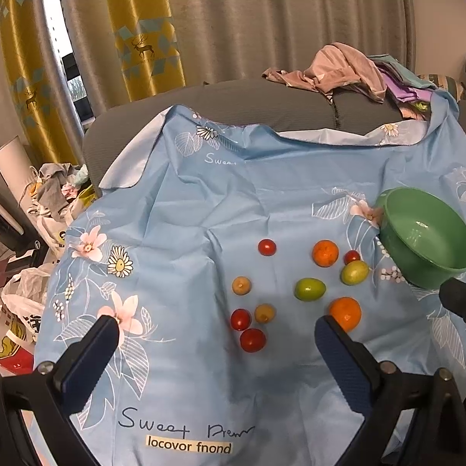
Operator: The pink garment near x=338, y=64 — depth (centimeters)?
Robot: 47cm
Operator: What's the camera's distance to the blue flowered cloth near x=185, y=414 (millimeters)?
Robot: 226mm
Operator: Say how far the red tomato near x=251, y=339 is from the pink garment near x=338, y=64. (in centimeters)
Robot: 77cm
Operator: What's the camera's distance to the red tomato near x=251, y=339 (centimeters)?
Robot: 27cm
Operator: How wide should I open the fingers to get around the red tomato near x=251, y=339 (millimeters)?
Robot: 33mm
